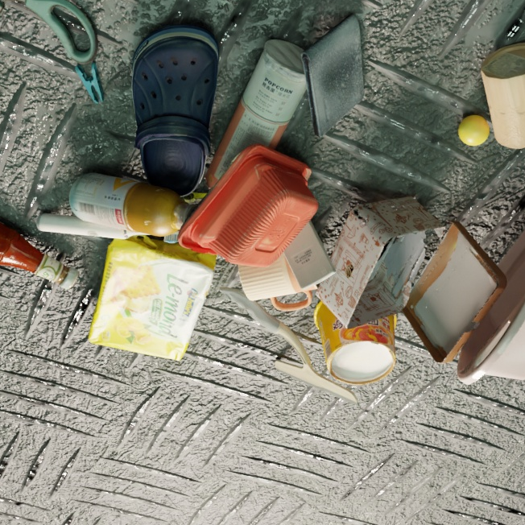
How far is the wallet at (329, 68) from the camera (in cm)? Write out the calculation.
Edges: (353, 14), (318, 136)
Physical size ≈ 15.3 cm
Size in the image = √((353 - 318)² + (136 - 14)²) = 127 px
Focal length ≈ 740 px
Depth = focal length × physical size / size in the image = 740 × 15.3 / 127 = 89.1 cm
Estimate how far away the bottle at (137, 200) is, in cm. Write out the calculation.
Edges: (69, 191), (186, 217)
Physical size ≈ 15.9 cm
Size in the image = √((186 - 69)² + (217 - 191)²) = 120 px
Depth = focal length × physical size / size in the image = 740 × 15.9 / 120 = 98.0 cm
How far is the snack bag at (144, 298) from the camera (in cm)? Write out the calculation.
Edges: (162, 241), (137, 353)
Physical size ≈ 17.7 cm
Size in the image = √((162 - 137)² + (353 - 241)²) = 115 px
Depth = focal length × physical size / size in the image = 740 × 17.7 / 115 = 113.9 cm
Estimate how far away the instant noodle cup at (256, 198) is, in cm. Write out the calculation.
Edges: (295, 159), (217, 255)
Physical size ≈ 16.1 cm
Size in the image = √((295 - 217)² + (255 - 159)²) = 124 px
Depth = focal length × physical size / size in the image = 740 × 16.1 / 124 = 96.1 cm
